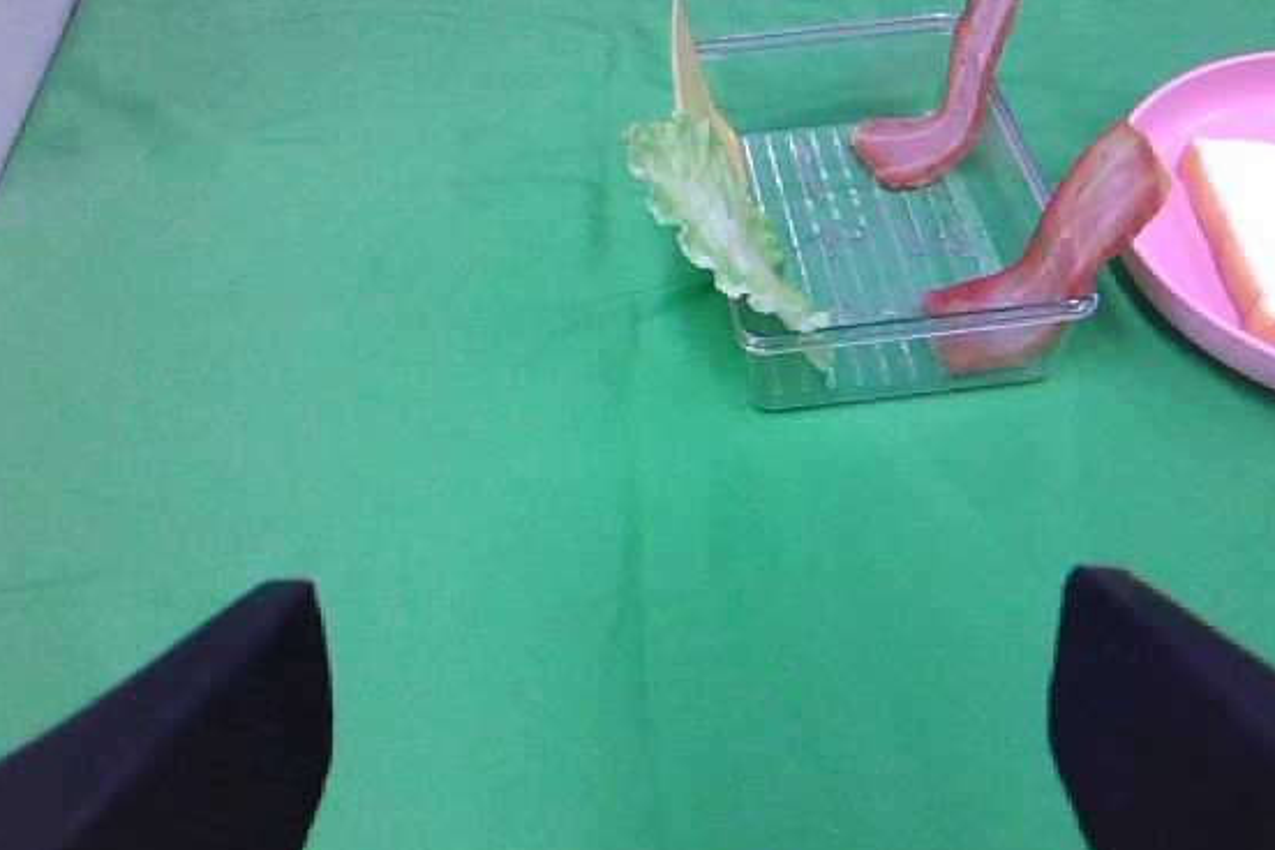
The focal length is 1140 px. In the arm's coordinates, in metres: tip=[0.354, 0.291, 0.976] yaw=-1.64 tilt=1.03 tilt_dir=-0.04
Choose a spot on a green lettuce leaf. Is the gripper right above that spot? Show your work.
Green lettuce leaf: at (714, 227)
Spot straight below the gripper: below the image
Offset right in the image ≈ 0.007 m
Offset up in the image ≈ 0.252 m
Image right, in the arm's axes = (cos(yaw), sin(yaw)) = (cos(-1.64), sin(-1.64)) = (-0.069, -0.998)
Image up, in the arm's axes = (-sin(yaw), cos(yaw)) = (0.998, -0.069)
Move = offset right * image right + offset up * image up = 0.007 * (-0.069, -0.998) + 0.252 * (0.998, -0.069) = (0.251, -0.024) m
Goal = tip + move = (0.354, 0.291) + (0.251, -0.024) = (0.605, 0.267) m
Length of the move = sqrt(0.251^2 + (-0.024)^2) = 0.252 m
Lined up (within 0.02 m)? 0.252 >= 0.02, so no
